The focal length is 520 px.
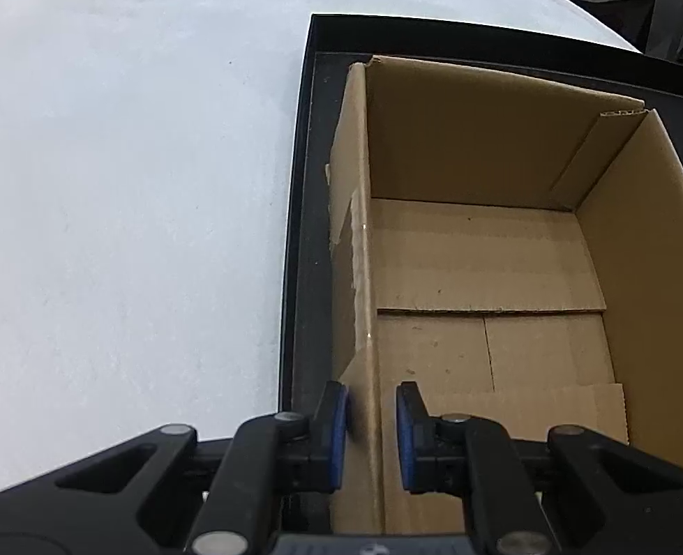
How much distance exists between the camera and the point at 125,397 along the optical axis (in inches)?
9.37

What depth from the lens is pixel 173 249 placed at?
0.921ft

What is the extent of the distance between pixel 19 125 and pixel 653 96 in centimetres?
51.3

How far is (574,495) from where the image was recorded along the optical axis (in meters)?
0.075

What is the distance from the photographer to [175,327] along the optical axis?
0.258 meters

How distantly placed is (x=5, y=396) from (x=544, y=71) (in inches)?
16.95

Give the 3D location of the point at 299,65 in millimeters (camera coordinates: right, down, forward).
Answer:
(-32, -157, 363)

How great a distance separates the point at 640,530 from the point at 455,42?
0.367 meters

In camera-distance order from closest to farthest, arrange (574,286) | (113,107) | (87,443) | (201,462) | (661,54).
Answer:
1. (201,462)
2. (87,443)
3. (574,286)
4. (113,107)
5. (661,54)

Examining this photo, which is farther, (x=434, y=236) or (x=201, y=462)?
(x=434, y=236)

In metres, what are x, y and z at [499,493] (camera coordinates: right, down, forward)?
(0.024, 0.033, 0.072)

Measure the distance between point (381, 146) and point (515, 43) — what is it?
7.45 inches

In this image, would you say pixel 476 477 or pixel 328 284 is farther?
pixel 328 284

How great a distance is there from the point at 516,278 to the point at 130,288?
20.7 cm

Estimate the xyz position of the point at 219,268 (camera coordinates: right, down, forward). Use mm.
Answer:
(-66, -5, 276)

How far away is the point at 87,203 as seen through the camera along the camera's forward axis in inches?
11.59

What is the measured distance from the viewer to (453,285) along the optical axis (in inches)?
10.23

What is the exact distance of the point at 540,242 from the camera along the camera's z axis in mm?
271

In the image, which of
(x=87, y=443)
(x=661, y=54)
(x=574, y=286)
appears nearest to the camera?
(x=87, y=443)

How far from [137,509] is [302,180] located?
0.249m

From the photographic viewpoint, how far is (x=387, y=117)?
0.759 feet

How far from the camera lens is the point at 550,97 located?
0.215m

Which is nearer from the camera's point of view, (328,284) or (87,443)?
(87,443)
